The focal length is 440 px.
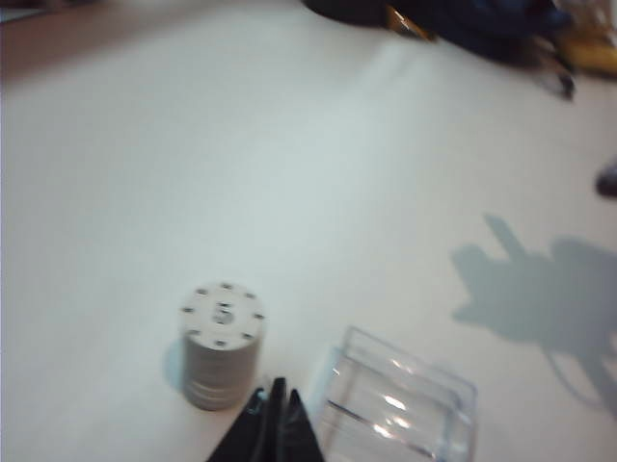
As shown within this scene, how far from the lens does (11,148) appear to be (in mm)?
330

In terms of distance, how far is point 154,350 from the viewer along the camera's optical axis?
0.240m

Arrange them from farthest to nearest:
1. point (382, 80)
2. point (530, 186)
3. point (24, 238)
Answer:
point (382, 80)
point (530, 186)
point (24, 238)

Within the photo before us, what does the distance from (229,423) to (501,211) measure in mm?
302

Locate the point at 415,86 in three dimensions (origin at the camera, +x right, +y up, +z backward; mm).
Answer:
(126, 185, -556)

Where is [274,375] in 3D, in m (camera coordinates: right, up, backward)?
(-0.024, -0.081, -0.245)

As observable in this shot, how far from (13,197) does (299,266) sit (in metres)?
0.198

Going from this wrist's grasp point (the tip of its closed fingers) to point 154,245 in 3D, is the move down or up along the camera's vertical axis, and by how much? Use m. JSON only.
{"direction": "up", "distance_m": 0.029}

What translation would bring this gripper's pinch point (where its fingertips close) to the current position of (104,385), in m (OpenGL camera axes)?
(-0.098, -0.040, -0.127)

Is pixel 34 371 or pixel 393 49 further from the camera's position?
pixel 393 49

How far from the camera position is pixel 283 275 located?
0.973 feet

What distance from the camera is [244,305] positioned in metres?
0.207

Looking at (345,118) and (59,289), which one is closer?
(59,289)

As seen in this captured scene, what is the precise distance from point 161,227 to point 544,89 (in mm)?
586

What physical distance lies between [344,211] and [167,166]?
14.7cm

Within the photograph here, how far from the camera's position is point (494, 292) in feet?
1.070

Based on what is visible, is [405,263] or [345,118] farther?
[345,118]

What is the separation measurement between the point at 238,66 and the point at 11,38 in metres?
0.229

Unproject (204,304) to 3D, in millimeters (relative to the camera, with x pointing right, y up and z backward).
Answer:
(-52, -34, -203)

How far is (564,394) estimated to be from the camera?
27.6 cm

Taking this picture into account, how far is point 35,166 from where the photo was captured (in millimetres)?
322

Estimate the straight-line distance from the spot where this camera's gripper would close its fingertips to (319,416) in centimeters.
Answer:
15.2

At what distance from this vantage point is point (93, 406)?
214 mm

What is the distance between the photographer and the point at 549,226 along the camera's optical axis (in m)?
0.399

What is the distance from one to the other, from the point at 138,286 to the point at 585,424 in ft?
0.927

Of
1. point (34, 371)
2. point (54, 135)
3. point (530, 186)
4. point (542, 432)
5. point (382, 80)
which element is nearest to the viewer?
point (34, 371)

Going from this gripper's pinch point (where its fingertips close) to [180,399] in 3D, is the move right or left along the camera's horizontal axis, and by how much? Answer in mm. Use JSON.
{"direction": "left", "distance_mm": 60}
